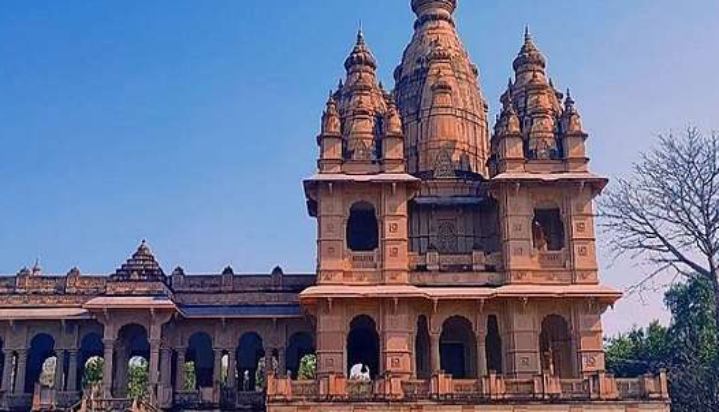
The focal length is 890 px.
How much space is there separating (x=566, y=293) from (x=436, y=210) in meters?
7.42

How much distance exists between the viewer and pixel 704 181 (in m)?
34.1

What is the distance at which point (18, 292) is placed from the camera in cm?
3611

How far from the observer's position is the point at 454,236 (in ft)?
121

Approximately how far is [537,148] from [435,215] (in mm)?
5164

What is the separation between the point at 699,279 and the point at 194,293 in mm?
22943

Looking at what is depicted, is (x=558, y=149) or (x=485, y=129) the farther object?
(x=485, y=129)

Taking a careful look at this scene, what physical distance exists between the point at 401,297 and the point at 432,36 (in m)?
15.7

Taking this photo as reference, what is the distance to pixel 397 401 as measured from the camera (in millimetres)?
29470

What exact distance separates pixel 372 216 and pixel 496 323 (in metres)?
6.86

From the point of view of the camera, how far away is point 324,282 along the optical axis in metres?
33.1

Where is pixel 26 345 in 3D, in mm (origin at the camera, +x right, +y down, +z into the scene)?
(-13243, 5547, 35296)

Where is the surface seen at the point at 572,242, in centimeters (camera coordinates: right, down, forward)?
(804, 139, 3348)

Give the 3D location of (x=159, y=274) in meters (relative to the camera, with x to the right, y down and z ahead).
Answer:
(-8.05, 2.75, 35.65)

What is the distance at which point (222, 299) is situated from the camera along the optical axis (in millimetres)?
36114

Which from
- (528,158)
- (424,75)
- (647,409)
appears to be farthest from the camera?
(424,75)

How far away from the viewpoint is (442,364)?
36370 mm

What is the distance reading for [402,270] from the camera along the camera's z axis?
1311 inches

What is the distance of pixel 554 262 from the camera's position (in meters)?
33.4

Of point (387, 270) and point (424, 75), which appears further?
point (424, 75)

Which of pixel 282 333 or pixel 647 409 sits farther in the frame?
pixel 282 333

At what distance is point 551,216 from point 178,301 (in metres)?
15.7

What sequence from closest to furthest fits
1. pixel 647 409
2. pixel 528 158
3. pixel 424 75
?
pixel 647 409
pixel 528 158
pixel 424 75
